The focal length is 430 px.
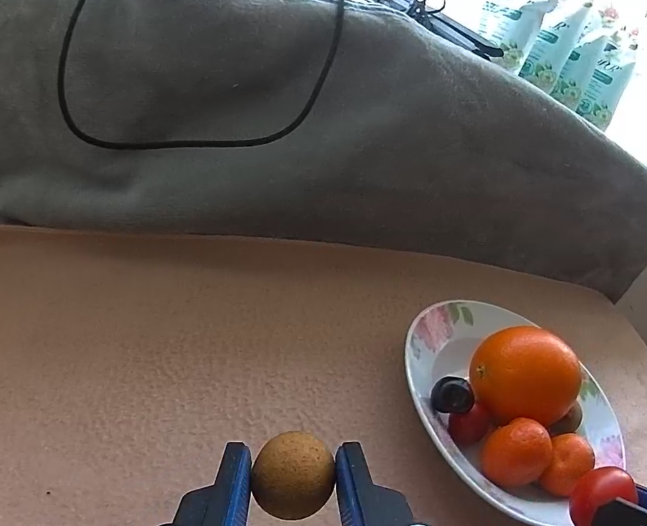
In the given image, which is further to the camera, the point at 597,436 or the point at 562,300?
the point at 562,300

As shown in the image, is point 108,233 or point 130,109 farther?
point 108,233

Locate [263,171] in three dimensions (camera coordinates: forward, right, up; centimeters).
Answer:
(26.8, -3.7, 5.9)

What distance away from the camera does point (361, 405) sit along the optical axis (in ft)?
0.751

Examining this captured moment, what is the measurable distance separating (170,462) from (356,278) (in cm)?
19.4

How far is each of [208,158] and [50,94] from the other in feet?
0.375

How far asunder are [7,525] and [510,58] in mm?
621

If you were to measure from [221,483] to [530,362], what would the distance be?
189 mm

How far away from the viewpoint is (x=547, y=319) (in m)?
0.373

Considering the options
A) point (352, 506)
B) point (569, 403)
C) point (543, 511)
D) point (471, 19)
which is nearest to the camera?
point (352, 506)

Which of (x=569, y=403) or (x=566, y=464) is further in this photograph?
(x=569, y=403)

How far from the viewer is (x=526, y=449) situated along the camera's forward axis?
0.614 feet

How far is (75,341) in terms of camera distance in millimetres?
202

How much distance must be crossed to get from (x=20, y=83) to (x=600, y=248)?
1.836ft

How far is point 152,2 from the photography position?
0.195 metres

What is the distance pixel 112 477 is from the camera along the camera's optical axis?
15.1 centimetres

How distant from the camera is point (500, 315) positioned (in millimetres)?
304

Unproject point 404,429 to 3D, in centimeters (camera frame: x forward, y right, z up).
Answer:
(22.4, 4.7, -9.2)

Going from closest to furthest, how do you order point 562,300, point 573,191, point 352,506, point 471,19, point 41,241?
point 352,506 → point 41,241 → point 573,191 → point 562,300 → point 471,19

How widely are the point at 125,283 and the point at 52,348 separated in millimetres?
67

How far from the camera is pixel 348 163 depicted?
27.6 centimetres

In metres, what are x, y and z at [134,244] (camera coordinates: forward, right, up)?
(0.278, -0.131, 0.017)

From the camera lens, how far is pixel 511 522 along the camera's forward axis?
18.5 cm
